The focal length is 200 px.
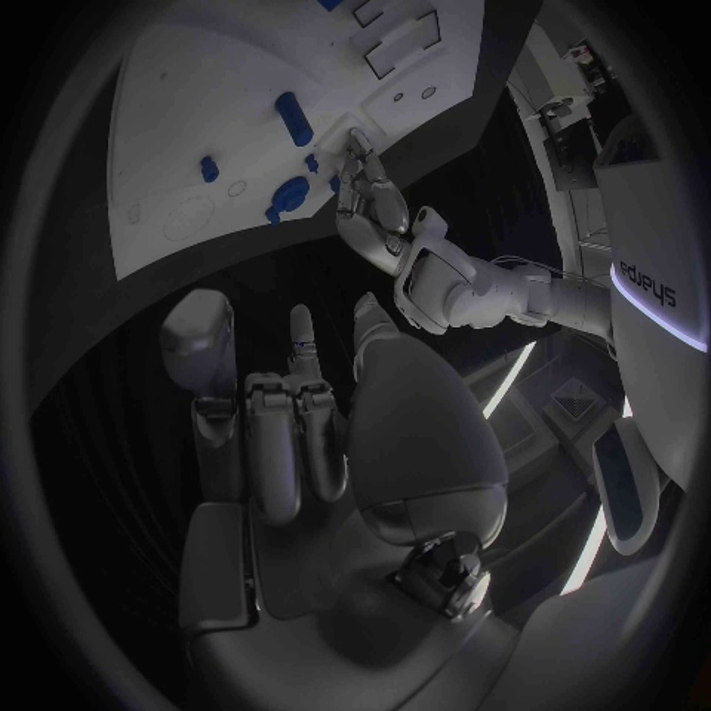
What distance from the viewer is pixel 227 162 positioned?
0.416ft

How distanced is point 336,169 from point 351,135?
93mm

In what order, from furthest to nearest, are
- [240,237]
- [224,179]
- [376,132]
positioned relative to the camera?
[240,237], [376,132], [224,179]

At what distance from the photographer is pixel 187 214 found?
0.150 metres

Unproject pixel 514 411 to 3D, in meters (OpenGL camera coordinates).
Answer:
(1.856, -0.517, -1.775)

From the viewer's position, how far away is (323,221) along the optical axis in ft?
1.666

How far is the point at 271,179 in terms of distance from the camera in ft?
0.681

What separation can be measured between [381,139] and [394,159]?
0.134 meters

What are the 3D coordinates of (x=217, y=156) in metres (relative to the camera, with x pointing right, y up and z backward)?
(-0.108, 0.128, -0.109)

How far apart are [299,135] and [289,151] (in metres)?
0.102

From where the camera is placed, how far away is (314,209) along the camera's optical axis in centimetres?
39.3

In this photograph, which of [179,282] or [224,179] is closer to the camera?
[224,179]

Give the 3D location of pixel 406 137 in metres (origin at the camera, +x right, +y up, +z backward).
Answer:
(0.102, 0.318, -0.273)

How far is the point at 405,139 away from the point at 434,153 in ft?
0.643

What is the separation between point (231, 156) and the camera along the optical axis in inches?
4.88

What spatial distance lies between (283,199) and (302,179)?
0.119 feet

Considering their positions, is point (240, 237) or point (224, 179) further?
point (240, 237)

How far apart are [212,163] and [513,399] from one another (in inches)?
105.45

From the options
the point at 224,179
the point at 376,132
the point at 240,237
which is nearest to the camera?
the point at 224,179

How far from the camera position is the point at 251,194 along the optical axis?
0.679 feet

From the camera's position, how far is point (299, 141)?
11.0cm

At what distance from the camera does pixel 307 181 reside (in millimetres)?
254

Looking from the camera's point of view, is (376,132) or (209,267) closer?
(376,132)
